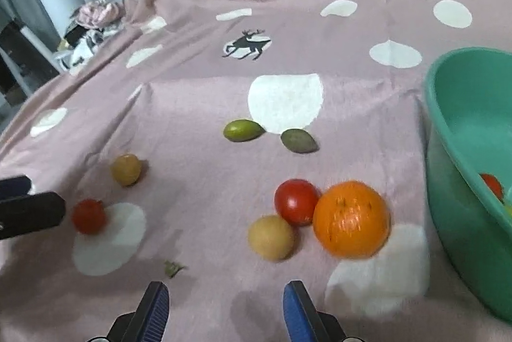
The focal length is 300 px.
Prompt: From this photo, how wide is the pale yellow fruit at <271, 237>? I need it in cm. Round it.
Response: 3

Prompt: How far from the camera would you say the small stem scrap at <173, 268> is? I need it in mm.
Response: 196

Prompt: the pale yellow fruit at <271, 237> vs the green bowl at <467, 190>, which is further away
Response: pale yellow fruit

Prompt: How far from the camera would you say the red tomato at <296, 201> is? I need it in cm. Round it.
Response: 18

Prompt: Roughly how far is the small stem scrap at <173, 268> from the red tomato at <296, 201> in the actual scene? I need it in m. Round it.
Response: 0.09

